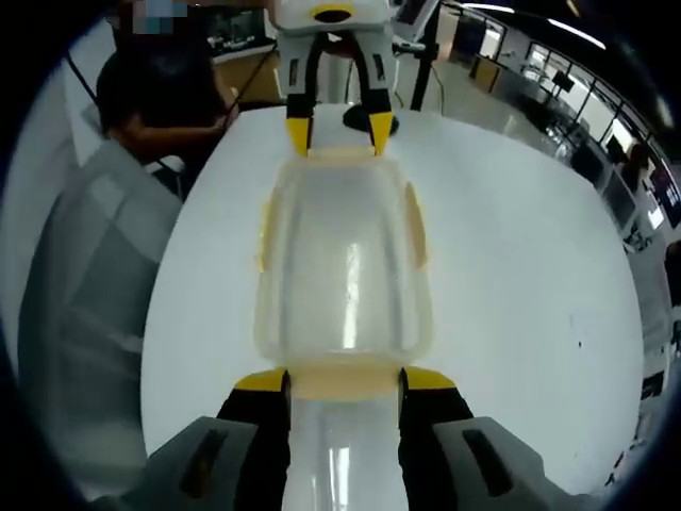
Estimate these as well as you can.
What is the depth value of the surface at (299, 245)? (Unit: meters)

Around 0.220 m.

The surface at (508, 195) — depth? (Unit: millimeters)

Around 293 mm.

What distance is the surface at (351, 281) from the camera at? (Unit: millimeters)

The depth is 200 mm.

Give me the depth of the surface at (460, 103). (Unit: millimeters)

2139 mm or so.

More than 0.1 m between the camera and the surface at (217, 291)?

yes

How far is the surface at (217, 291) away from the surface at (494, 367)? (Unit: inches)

11.9 in

